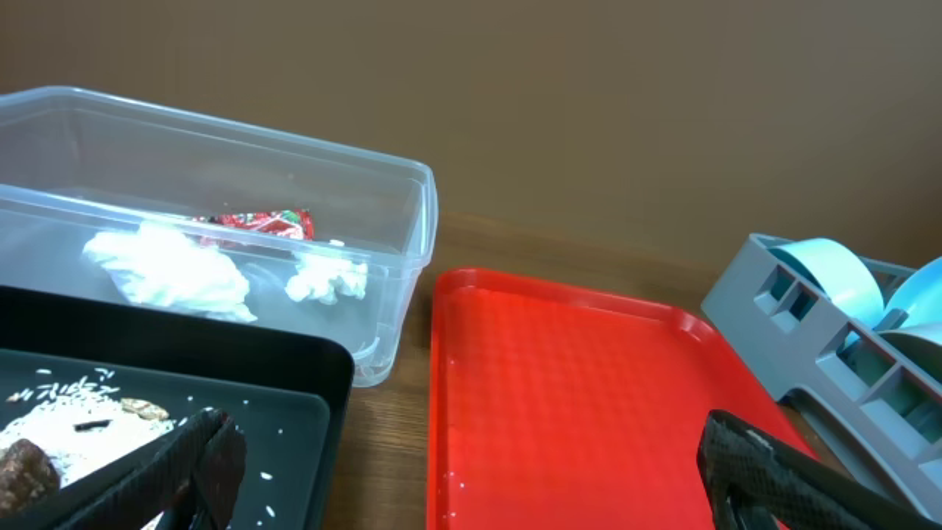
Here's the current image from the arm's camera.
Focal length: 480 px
From the fingertips, the distance to the black tray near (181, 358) comes to 268 millimetres.
